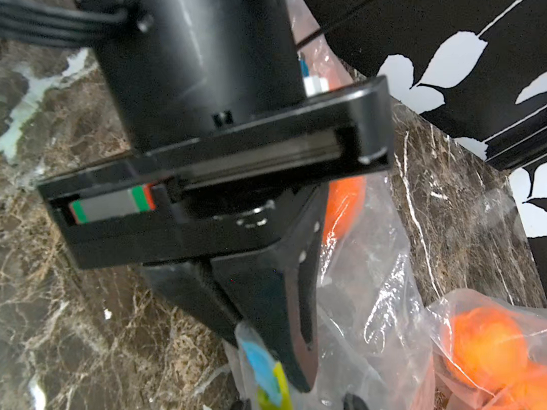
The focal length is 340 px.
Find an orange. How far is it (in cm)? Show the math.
Pixel: (487, 342)
Edge pixels: (450, 370), (518, 327)
Apparent size = sqrt((518 - 450)**2 + (370 - 327)**2) = 80 px
Real size ~ 7.0 cm
Distance from the camera = focal length * real size / apparent size = 340 * 7.0 / 80 = 29.8 cm
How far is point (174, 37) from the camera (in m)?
0.077
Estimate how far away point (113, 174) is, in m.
0.088
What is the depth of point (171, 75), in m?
0.079
